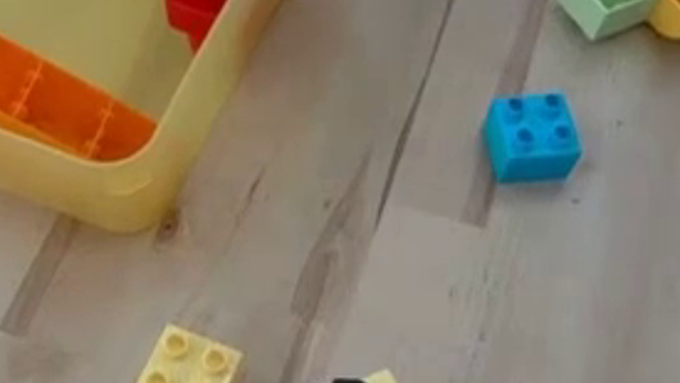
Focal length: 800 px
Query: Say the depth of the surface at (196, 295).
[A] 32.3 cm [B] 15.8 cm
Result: A
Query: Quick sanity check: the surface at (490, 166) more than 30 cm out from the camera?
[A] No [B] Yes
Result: B
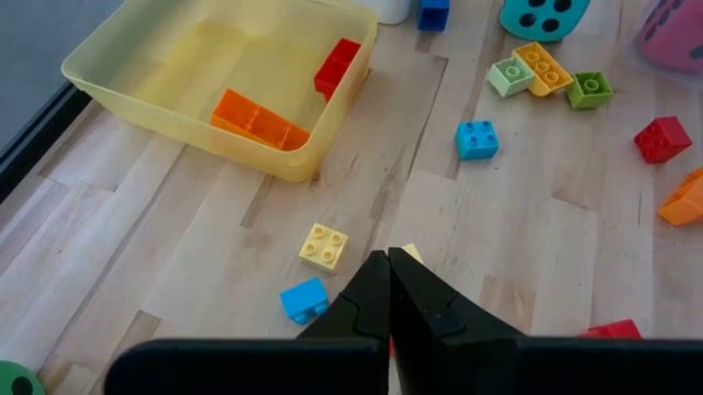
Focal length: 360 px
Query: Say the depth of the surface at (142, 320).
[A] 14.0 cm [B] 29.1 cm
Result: B
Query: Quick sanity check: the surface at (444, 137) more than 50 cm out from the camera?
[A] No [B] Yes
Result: A
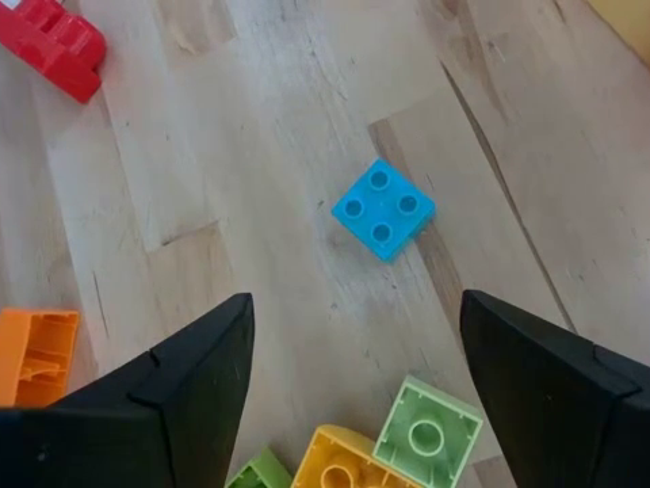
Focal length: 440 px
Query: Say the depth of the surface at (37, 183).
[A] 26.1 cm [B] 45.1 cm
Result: A
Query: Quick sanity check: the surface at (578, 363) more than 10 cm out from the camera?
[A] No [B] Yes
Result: A
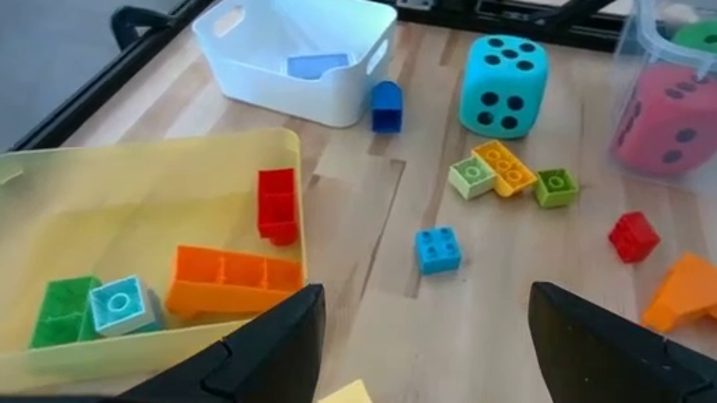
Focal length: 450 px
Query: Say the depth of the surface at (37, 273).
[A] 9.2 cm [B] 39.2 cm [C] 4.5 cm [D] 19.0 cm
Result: B
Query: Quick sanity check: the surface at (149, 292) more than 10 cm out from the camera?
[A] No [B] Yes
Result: B
